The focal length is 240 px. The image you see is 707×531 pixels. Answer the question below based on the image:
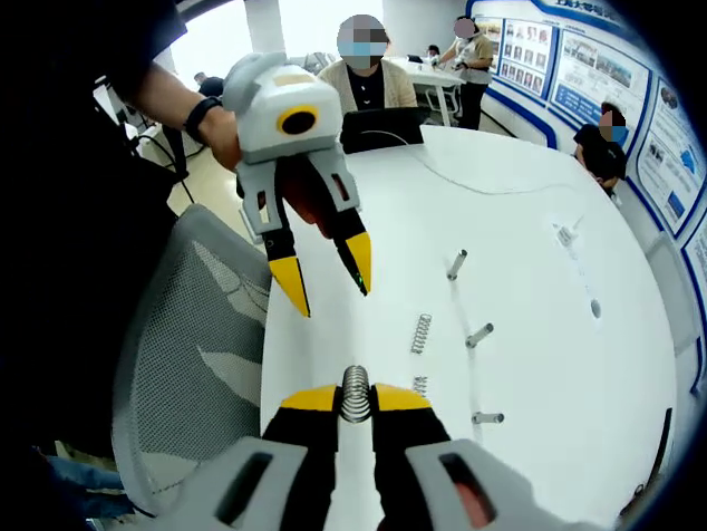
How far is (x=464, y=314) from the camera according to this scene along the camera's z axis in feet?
0.962

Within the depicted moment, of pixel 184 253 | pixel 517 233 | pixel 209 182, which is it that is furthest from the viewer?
pixel 209 182

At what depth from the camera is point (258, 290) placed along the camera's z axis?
34.6 cm

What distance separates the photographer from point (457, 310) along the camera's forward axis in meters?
0.297

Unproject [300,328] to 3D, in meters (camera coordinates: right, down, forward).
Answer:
(-0.070, 0.083, 0.297)

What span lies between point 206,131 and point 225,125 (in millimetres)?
31

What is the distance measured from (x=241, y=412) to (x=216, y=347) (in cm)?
9.9

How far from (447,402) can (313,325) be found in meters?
0.197

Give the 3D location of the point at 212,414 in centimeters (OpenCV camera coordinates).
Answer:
(-17.8, 18.3, 21.0)

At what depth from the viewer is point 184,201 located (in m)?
1.813

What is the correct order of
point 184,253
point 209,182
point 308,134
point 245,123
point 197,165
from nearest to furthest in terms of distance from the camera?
point 245,123
point 308,134
point 184,253
point 209,182
point 197,165

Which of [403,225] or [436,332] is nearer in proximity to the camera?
[436,332]

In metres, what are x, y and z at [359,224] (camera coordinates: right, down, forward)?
(0.005, -0.032, 0.182)

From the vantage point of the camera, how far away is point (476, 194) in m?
0.437

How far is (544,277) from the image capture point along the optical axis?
314 millimetres

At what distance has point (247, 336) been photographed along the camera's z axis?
308mm

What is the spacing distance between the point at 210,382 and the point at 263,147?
0.273 meters

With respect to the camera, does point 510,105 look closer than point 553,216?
No

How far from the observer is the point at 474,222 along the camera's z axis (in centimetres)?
39.0

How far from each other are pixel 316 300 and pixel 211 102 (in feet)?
0.952

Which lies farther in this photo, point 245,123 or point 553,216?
point 553,216

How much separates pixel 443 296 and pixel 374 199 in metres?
0.227

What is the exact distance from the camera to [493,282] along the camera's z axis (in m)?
0.316
